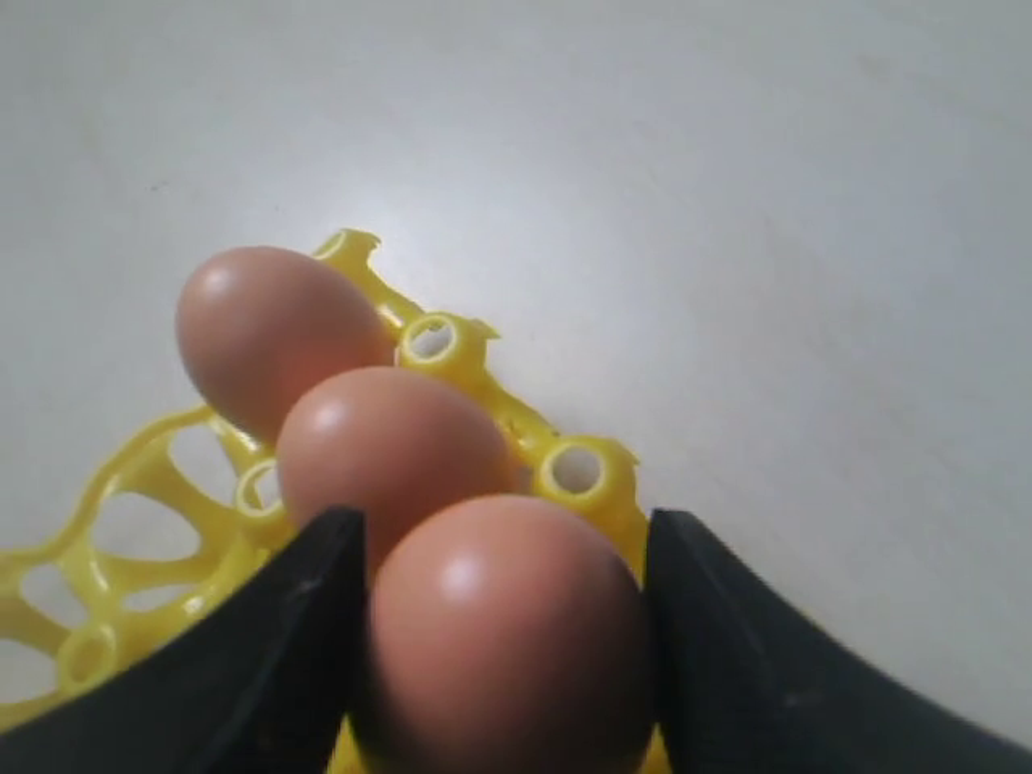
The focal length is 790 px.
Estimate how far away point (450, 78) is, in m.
0.266
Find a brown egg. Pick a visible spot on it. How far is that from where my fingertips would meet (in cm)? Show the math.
Where the fingertips would meet: pixel (509, 564), depth ≈ 12.0 cm
Brown egg: pixel (270, 321), depth ≈ 16.3 cm
Forward = object depth - fingertip depth = 16.3 - 12.0 = 4.3 cm
Right of the fingertips ≈ -4.9 cm
Down from the fingertips ≈ -3.8 cm
Total distance = √(forward² + right² + down²) = √(4.3² + (-4.9)² + (-3.8)²) = 7.5 cm
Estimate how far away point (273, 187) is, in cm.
27.3
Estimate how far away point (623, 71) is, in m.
0.244
